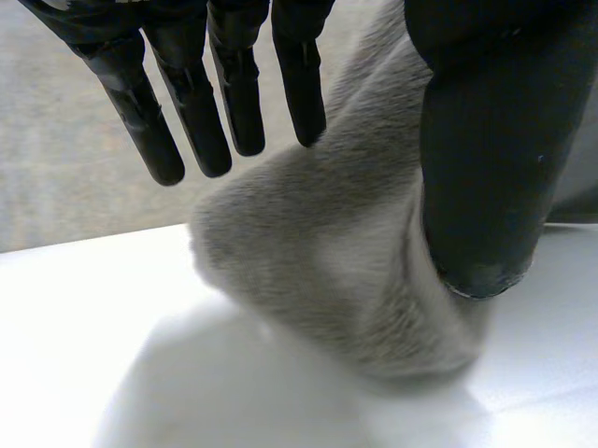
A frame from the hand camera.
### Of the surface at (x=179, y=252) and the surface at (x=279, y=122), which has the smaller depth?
The surface at (x=179, y=252)

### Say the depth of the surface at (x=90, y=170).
58.0 cm

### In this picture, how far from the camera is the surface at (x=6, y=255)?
54.4 cm

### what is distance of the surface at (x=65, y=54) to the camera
54.6 cm

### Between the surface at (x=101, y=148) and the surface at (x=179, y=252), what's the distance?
23.9 cm

